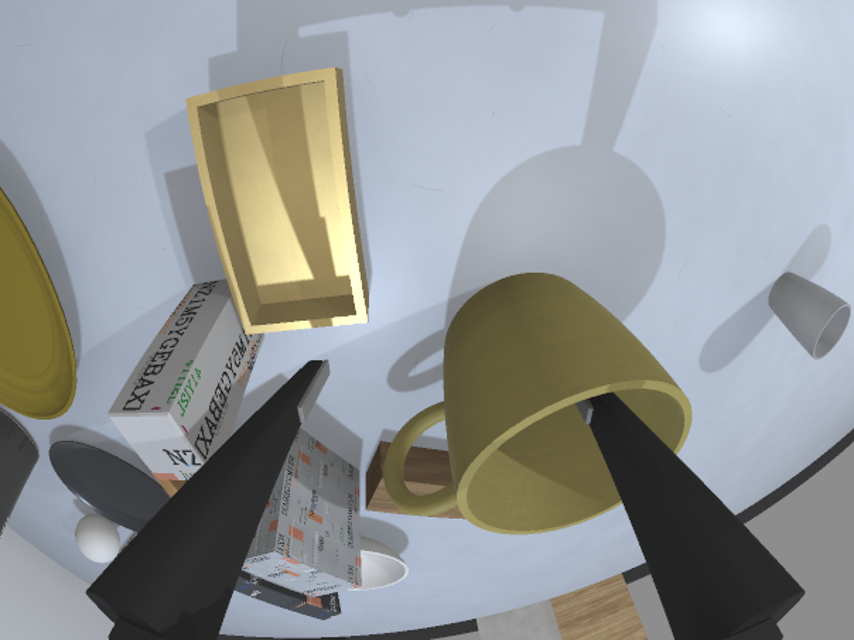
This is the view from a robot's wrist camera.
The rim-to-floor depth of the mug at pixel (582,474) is 8.3 cm.
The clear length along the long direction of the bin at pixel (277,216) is 9.3 cm.
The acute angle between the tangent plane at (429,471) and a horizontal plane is 90°.
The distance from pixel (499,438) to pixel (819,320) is 23.5 cm.
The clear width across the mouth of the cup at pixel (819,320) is 4.2 cm.
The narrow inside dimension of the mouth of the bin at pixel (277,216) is 4.8 cm.
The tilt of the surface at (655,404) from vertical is 2°.
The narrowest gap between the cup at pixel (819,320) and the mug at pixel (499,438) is 14.5 cm.
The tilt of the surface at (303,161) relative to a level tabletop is 0°.
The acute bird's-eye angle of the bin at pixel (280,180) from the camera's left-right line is 86°.
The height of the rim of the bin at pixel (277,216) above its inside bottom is 1.8 cm.
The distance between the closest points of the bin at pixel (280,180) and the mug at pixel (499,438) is 3.9 cm.
